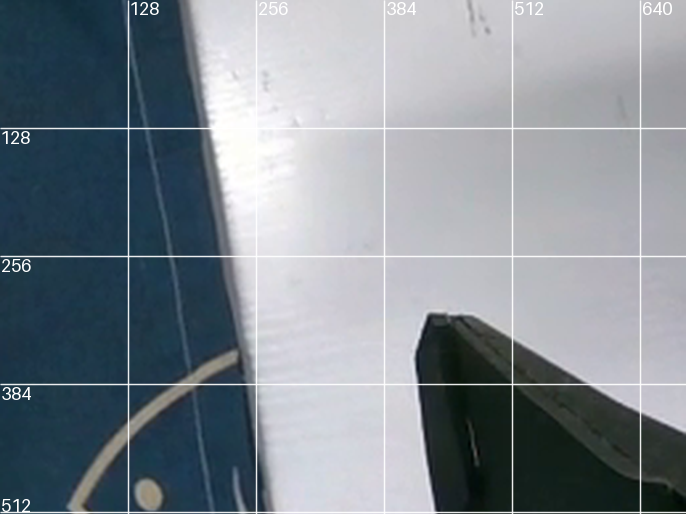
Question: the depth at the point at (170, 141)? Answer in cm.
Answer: 35.3

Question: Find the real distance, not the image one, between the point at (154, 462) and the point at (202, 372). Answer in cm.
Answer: 3.9

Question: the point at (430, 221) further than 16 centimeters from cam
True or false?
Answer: True.

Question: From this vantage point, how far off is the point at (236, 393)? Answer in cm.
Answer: 36.4

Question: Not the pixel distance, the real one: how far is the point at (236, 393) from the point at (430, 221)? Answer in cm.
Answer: 8.9

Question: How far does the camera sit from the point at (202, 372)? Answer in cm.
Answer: 36.5

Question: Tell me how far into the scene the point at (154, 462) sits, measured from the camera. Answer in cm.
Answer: 37.2

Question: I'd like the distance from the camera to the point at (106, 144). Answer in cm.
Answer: 35.6

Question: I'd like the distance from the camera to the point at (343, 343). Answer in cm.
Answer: 36.1

